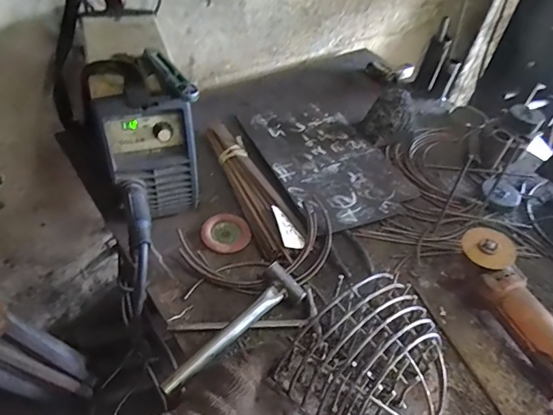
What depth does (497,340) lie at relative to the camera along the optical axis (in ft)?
2.068

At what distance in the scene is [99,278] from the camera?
1.262 meters

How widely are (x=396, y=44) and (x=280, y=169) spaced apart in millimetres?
835

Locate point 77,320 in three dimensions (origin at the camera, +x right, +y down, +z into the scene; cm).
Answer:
(-62.9, 35.8, 128.6)

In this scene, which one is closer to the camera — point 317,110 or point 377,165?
point 377,165

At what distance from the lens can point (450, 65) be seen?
104.8cm

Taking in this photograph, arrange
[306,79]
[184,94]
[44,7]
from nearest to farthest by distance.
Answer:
[184,94], [44,7], [306,79]

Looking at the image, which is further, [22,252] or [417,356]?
[22,252]

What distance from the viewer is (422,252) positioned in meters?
0.738

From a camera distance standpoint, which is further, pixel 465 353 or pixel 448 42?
pixel 448 42

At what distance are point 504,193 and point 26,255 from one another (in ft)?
3.711

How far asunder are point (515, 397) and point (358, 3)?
3.446 feet

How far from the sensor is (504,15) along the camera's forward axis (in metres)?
1.568

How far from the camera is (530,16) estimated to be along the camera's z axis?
4.740 ft

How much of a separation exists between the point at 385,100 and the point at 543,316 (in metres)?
0.518

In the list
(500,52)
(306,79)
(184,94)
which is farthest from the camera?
(500,52)

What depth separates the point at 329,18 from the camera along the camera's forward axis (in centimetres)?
116.3

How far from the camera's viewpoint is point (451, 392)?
0.565 metres

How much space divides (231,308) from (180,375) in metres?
0.136

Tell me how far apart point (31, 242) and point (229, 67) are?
67.3 cm

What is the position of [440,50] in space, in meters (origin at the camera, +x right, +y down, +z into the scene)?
(0.405, -0.387, 1.037)

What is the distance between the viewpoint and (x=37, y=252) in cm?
106.6

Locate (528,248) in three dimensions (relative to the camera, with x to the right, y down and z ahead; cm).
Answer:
(46.4, 7.6, 76.2)
